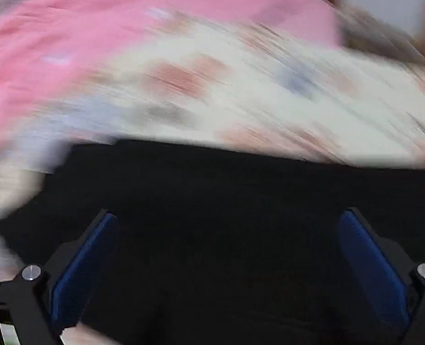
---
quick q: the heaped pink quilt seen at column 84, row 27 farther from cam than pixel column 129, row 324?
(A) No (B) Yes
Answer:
B
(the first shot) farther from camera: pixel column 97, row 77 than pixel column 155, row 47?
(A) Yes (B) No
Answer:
B
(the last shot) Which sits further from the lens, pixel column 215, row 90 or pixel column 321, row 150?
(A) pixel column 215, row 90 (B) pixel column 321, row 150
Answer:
A
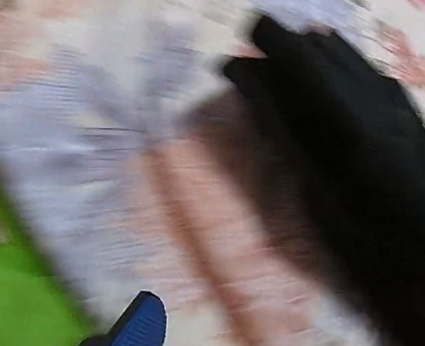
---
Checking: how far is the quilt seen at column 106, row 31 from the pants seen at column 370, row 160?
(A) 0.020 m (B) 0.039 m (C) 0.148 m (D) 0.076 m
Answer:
C
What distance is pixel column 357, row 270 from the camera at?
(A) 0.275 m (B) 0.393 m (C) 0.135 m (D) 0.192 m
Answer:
D
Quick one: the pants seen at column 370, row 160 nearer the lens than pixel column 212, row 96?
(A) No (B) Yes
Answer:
B
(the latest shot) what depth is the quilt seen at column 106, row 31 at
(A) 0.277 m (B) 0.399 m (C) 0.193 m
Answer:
C
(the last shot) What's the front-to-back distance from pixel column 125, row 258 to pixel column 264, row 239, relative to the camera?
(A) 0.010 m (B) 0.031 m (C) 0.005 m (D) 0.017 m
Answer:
B
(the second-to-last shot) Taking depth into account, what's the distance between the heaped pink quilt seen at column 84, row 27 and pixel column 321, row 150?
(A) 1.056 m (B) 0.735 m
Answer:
B
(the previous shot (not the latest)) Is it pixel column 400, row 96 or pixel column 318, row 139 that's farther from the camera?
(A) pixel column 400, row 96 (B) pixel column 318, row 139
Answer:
A
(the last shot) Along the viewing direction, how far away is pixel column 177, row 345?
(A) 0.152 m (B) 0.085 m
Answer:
A
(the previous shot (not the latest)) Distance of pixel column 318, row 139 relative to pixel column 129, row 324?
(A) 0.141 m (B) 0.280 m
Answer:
B
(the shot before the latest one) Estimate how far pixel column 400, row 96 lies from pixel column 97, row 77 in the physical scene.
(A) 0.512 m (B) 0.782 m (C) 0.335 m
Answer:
A
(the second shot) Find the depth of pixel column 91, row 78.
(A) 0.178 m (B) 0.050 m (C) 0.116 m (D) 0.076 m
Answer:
A
